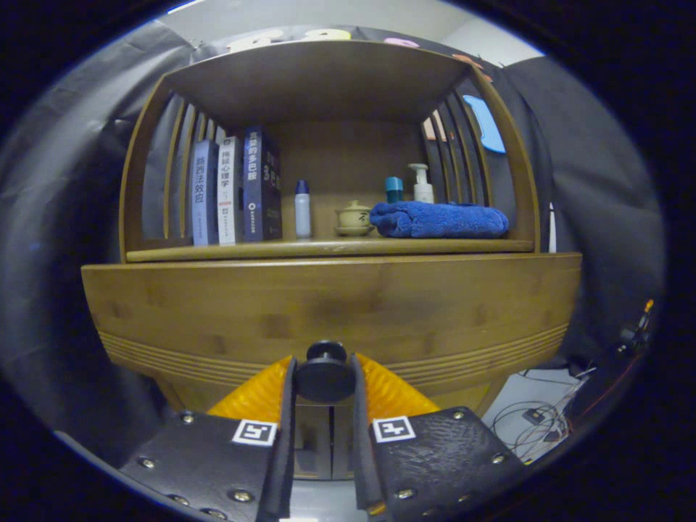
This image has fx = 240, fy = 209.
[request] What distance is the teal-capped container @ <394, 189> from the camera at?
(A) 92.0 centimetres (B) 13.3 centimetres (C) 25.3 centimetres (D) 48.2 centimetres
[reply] D
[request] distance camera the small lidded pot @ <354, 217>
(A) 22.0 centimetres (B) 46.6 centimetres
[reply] B
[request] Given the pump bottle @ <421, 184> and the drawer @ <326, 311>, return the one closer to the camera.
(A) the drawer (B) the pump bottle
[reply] A
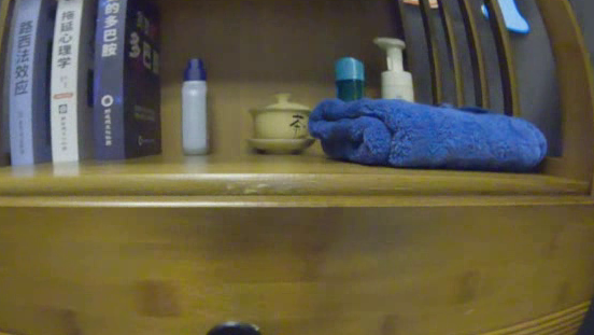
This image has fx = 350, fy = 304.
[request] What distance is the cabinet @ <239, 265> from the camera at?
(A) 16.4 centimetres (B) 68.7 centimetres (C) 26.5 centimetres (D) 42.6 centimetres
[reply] A
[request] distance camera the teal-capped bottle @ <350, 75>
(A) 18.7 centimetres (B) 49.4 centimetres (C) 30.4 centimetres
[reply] B
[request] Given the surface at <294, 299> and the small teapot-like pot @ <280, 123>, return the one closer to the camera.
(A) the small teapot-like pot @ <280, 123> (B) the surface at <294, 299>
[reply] B
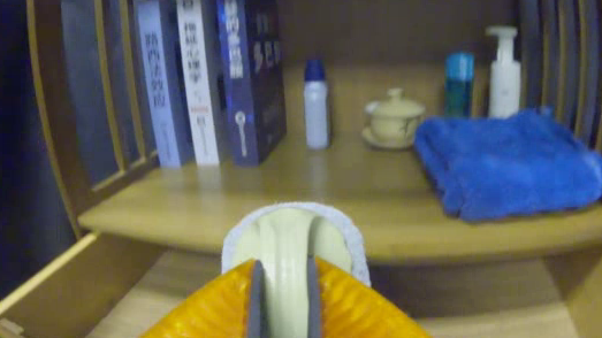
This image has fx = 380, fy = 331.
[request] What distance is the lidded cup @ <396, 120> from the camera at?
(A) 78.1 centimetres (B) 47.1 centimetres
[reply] B
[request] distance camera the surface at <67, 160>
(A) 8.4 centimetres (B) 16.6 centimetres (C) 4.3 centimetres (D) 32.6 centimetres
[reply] D
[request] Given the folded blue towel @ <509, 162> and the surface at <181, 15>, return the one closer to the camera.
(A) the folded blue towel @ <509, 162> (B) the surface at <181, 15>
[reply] A
